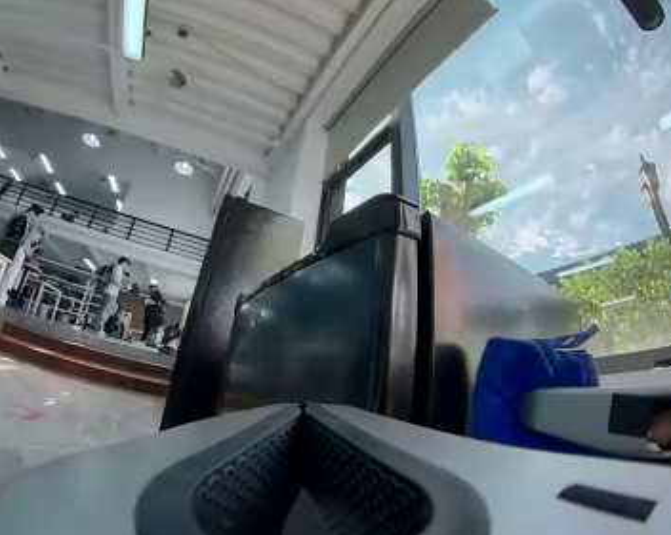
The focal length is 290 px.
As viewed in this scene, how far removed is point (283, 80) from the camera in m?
2.59

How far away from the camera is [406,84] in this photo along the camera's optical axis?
5.411 feet

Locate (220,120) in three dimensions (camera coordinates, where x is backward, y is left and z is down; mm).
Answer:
(-3097, 1367, -1802)

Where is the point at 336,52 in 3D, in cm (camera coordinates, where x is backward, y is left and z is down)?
(-211.3, -5.0, -182.2)

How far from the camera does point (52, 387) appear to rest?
106.0 centimetres

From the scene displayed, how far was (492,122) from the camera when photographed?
126.8 cm

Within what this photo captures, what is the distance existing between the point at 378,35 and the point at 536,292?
93.89 inches

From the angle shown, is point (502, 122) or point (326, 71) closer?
point (502, 122)

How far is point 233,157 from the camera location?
3.41 m

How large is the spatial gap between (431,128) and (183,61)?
100.16 inches

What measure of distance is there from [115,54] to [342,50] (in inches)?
87.46

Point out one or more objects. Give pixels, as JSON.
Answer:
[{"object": "wide window", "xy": [591, 109]}]

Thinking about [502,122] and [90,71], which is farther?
[90,71]

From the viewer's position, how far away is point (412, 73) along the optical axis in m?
1.62

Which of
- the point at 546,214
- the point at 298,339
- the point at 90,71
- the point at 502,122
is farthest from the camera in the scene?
the point at 90,71

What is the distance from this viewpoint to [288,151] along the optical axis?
2.95m

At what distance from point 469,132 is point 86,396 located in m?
2.51

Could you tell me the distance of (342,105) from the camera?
2485 millimetres
